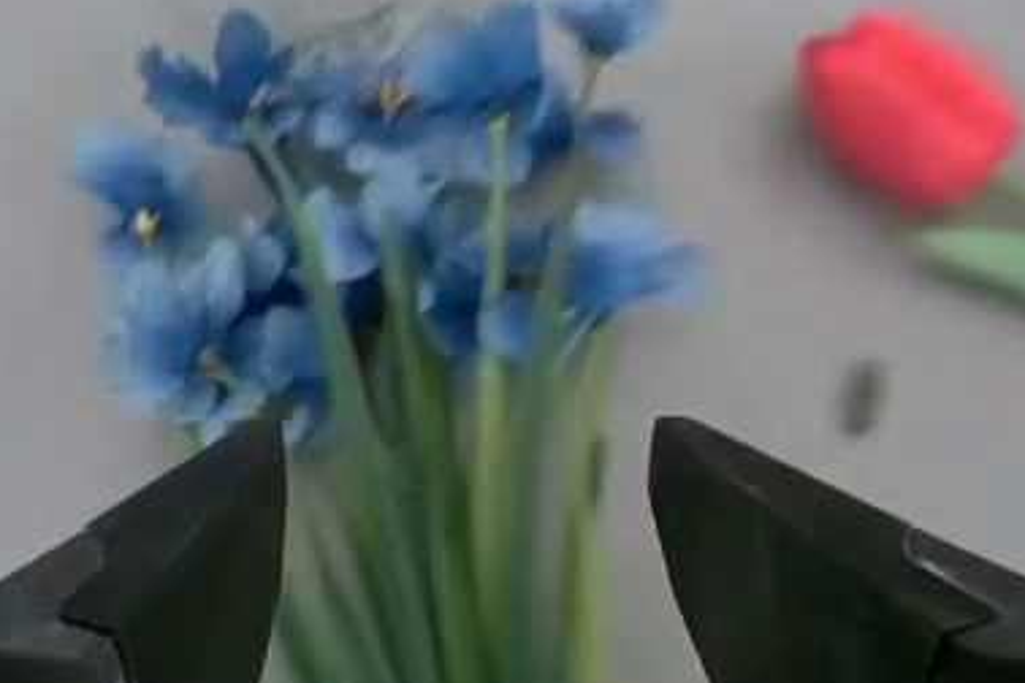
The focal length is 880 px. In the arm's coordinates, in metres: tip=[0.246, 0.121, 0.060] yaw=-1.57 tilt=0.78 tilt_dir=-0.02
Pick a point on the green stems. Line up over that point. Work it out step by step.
Green stems: pixel (446, 546)
Where the gripper would land: (437, 545)
Offset right in the image ≈ 0.002 m
Offset up in the image ≈ 0.000 m
Image right, in the arm's axes = (cos(yaw), sin(yaw)) = (cos(-1.57), sin(-1.57)) = (0.001, -1.000)
Image up, in the arm's axes = (-sin(yaw), cos(yaw)) = (1.000, 0.001)
Move = offset right * image right + offset up * image up = 0.002 * (0.001, -1.000) + 0.000 * (1.000, 0.001) = (0.000, -0.002) m
Goal = tip + move = (0.246, 0.121) + (0.000, -0.002) = (0.246, 0.119) m
Distance to move = sqrt(0.000^2 + (-0.002)^2) = 0.002 m
Lined up already (within 0.02 m)? 0.002 < 0.02, so yes
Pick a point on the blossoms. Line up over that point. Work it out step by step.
Blossoms: pixel (380, 193)
Where the gripper would land: (437, 545)
Offset right in the image ≈ -0.010 m
Offset up in the image ≈ 0.065 m
Image right, in the arm's axes = (cos(yaw), sin(yaw)) = (cos(-1.57), sin(-1.57)) = (0.001, -1.000)
Image up, in the arm's axes = (-sin(yaw), cos(yaw)) = (1.000, 0.001)
Move = offset right * image right + offset up * image up = -0.010 * (0.001, -1.000) + 0.065 * (1.000, 0.001) = (0.065, 0.010) m
Goal = tip + move = (0.246, 0.121) + (0.065, 0.010) = (0.311, 0.131) m
Distance to move = sqrt(0.065^2 + 0.010^2) = 0.066 m
Lined up already (within 0.02 m)? 0.066 >= 0.02, so no
